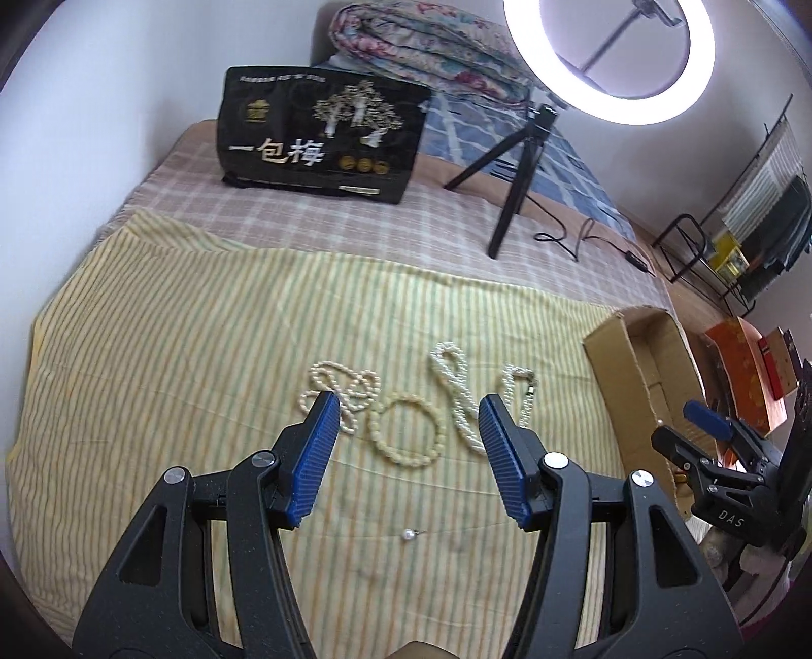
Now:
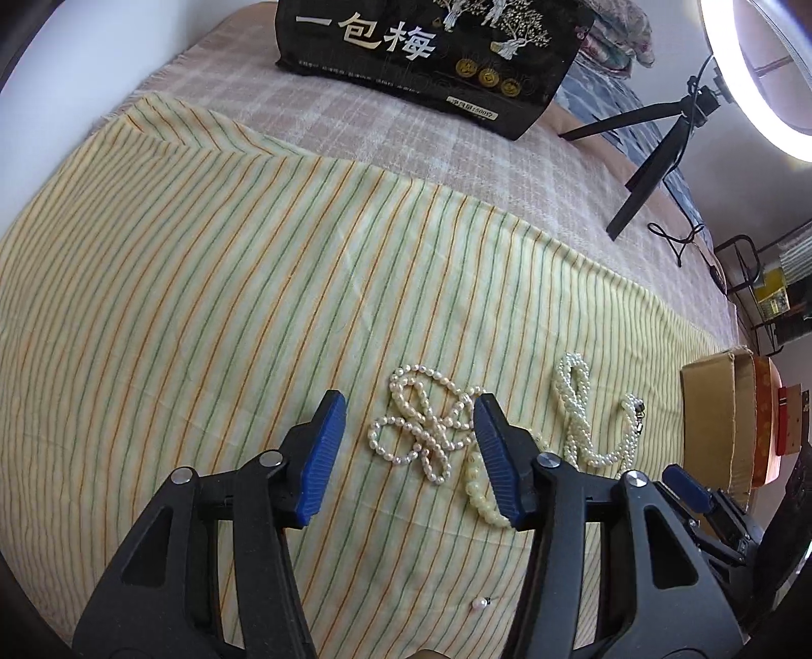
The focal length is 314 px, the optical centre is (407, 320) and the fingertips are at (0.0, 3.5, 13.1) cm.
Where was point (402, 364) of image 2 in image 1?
[317, 361]
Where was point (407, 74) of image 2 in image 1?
[310, 175]
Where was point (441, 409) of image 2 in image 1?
[345, 385]
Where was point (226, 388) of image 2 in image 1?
[217, 384]
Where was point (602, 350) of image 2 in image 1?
[478, 338]
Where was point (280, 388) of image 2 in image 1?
[247, 382]
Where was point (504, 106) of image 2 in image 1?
[381, 182]
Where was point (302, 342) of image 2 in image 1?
[257, 356]
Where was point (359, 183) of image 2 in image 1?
[282, 261]
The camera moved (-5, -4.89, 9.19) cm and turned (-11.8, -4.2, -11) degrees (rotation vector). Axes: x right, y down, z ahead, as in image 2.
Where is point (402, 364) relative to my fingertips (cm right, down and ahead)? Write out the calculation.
In image 1: (317, 361)
Lens distortion: small
With the camera's turn undone = (317, 361) rotated by (11.8, 4.2, 11) degrees = (342, 281)
Shift in y = 281 - 364 = -83 px
Pixels from centre = 281 - 320 = -39 px
Depth = (focal length × move down - pixels from centre × move ahead) / shift = (314 × (-4.89) - (-39) × 9.19) / (-83) = (-1535.46 - (-358.41)) / (-83) = -1177.05 / (-83) = 14.2 cm
Right of the camera = (x - centre x) × depth / focal length = (402 - 407) × 14.2 / 314 = -0.2 cm
Down from the camera = (y - centre y) × depth / focal length = (364 - 320) × 14.2 / 314 = 2.0 cm
Offset = (right, down, depth) - fingertips = (-0.2, 2.0, 14.2) - (0.0, 3.5, 13.1) = (-0.2, -1.5, 1.1) cm
Between the fingers? maybe
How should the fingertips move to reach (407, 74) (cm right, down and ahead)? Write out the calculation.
In image 1: (310, 175)
Lens distortion: too large to triangulate
Estimated depth ≈ 18.9 cm
Right of the camera ≈ 0.0 cm
Down from the camera ≈ -19.2 cm
Offset = (right, down, depth) - fingertips = (0.0, -19.2, 18.9) - (0.0, 3.5, 13.1) = (0.0, -22.7, 5.8) cm
Between the fingers? no
